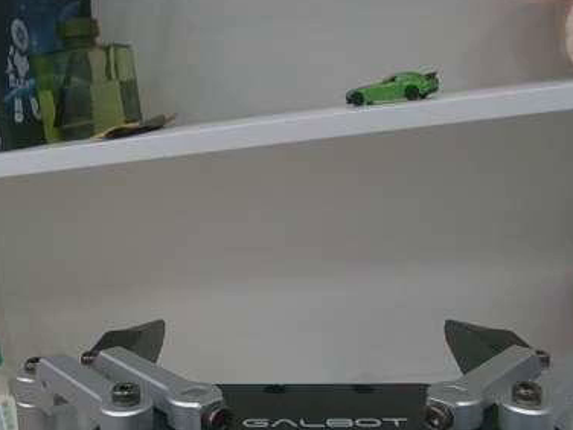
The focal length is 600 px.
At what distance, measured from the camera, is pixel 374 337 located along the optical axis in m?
0.75

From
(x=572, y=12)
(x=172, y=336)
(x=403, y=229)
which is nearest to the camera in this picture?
(x=572, y=12)

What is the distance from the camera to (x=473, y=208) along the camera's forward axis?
27.76 inches

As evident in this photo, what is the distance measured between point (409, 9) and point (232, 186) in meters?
0.29

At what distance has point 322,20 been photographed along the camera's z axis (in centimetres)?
67.3

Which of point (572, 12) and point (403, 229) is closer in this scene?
point (572, 12)

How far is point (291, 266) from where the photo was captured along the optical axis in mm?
735

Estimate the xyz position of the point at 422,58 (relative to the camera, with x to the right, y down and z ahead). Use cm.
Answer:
(15.3, -17.7, 67.4)

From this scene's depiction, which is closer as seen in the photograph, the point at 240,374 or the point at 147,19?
the point at 147,19

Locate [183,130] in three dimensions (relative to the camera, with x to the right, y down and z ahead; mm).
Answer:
(-90, -74, 519)

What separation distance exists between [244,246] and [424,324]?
0.24 m

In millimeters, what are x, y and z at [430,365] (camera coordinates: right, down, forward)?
(177, 185, 750)

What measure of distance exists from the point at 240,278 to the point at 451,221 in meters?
0.26

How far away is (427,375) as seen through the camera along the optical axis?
75.1 cm

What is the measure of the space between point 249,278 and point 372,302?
154 millimetres

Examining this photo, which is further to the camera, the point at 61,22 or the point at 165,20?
the point at 165,20

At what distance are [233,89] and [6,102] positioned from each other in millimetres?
255

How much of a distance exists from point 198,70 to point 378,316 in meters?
0.37

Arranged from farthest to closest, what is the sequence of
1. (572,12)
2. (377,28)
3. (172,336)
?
(172,336) > (377,28) > (572,12)

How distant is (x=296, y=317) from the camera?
0.75 meters

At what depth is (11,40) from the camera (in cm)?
54.7

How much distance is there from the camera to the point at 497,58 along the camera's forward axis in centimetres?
66.8

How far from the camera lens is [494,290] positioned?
724 mm
